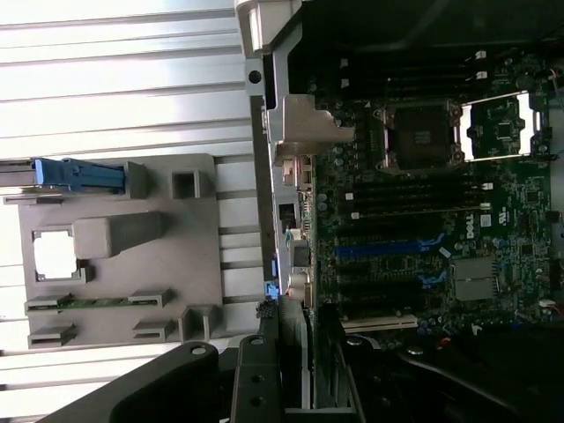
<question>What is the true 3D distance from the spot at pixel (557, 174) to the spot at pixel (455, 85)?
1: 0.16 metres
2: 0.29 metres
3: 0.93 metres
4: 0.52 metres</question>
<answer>1</answer>
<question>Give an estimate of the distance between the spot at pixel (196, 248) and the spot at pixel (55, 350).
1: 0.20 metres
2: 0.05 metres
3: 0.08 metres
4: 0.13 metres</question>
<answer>1</answer>
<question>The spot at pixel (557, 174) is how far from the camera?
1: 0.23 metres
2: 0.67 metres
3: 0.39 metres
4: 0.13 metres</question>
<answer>3</answer>
